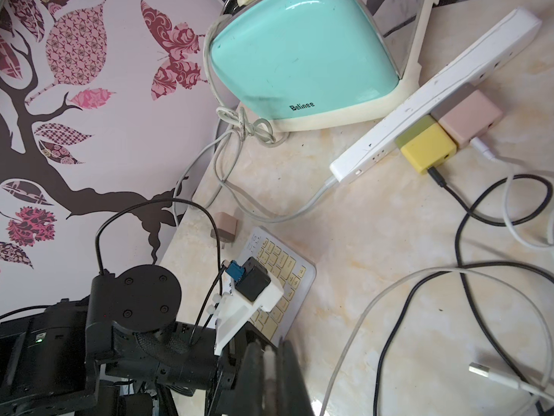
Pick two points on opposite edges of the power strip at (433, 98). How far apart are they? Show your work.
Real size ≈ 3.5 cm
Endpoints: (423, 85), (444, 111)
Size in the image = sqrt((444 - 423)^2 + (111 - 85)^2) = 33 px
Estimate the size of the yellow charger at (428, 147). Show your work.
Real size ≈ 4.9 cm
Endpoints: (411, 126), (441, 163)
Size in the image = sqrt((441 - 411)^2 + (163 - 126)^2) = 48 px
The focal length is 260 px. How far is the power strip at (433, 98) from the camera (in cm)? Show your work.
Depth = focal length * real size / size in the image = 260 * 3.5 / 33 = 27.6 cm
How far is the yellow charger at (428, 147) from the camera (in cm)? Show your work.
Depth = focal length * real size / size in the image = 260 * 4.9 / 48 = 26.5 cm
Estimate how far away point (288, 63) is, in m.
0.31
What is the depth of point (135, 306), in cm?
21.3
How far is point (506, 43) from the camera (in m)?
0.24
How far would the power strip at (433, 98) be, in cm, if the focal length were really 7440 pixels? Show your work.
Depth = focal length * real size / size in the image = 7440 * 3.5 / 33 = 789.1 cm
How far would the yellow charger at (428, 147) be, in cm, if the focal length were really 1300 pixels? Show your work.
Depth = focal length * real size / size in the image = 1300 * 4.9 / 48 = 132.7 cm
